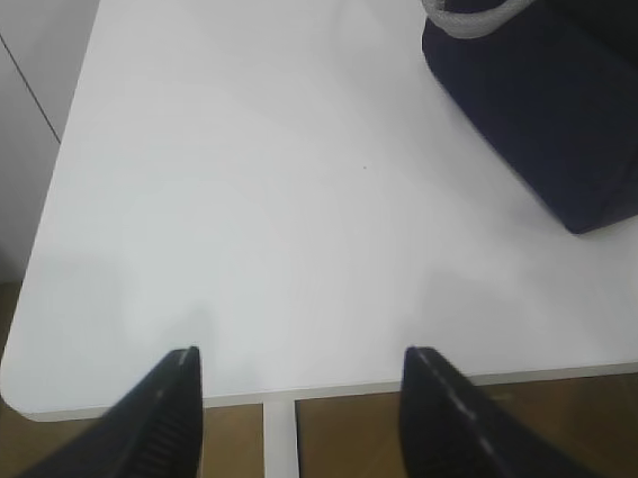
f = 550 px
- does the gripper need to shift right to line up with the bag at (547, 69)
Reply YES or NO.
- YES.
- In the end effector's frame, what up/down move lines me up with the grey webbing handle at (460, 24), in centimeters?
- 7.8 cm up.
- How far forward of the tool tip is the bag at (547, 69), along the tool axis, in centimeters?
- 25.3 cm.
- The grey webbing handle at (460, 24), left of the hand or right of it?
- Right.
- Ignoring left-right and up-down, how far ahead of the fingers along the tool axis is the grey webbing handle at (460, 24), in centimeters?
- 24.4 cm.
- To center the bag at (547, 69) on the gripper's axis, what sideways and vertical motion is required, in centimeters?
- 15.0 cm right, 5.2 cm up.
